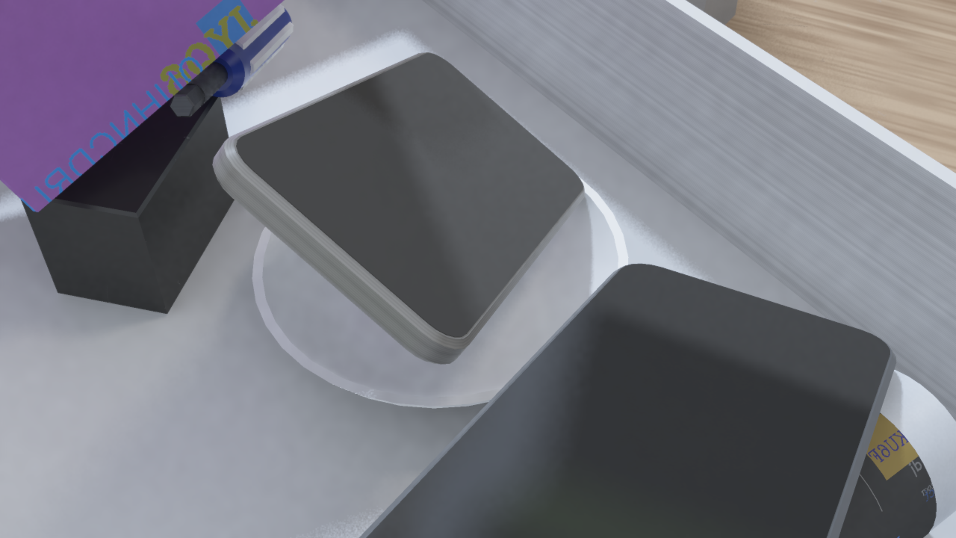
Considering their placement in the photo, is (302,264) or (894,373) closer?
(894,373)

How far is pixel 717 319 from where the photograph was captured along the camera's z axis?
0.293 m

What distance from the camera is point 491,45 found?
460 mm

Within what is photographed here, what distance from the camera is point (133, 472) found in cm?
32.6

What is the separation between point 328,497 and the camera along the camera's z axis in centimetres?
32.0

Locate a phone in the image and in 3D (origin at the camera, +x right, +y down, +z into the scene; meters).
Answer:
(406, 198), at (-0.017, -0.017, 0.282)

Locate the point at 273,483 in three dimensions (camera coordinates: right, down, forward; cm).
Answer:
(-5.7, 6.0, 32.3)

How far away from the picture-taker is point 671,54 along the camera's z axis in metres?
0.370

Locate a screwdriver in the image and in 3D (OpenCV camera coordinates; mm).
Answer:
(236, 63), at (-76, -65, 366)

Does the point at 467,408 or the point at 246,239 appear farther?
the point at 246,239

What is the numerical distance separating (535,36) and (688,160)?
0.082 metres

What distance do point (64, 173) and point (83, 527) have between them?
9.8cm

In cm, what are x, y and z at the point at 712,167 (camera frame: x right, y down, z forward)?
(7.7, -3.3, 37.8)

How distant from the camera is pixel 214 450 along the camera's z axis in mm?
331

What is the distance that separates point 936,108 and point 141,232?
0.971 ft

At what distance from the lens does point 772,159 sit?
13.86 inches

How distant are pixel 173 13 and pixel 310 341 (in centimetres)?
10.1

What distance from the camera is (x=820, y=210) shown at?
0.345m

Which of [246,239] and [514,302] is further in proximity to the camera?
[246,239]
